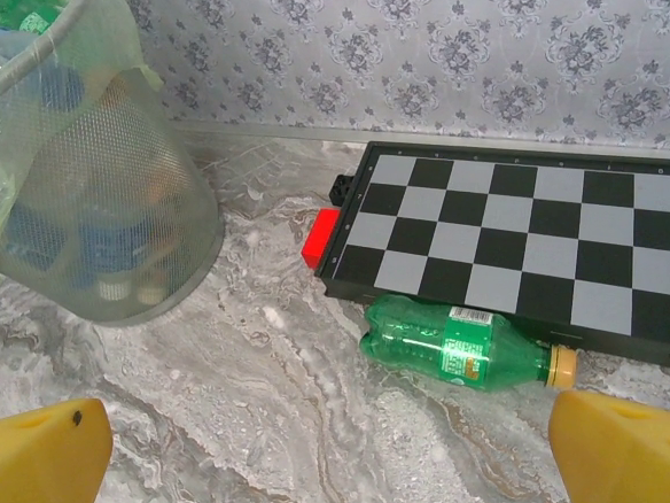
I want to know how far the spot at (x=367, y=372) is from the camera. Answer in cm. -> About 40.2 centimetres.
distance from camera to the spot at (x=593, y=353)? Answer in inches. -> About 14.4 inches.
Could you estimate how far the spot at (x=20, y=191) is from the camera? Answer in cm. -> About 30.8 centimetres.
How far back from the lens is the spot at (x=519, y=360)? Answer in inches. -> About 13.0 inches.
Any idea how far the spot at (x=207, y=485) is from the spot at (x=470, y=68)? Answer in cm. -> About 48.2 centimetres.
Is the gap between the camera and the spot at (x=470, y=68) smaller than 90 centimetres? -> Yes.
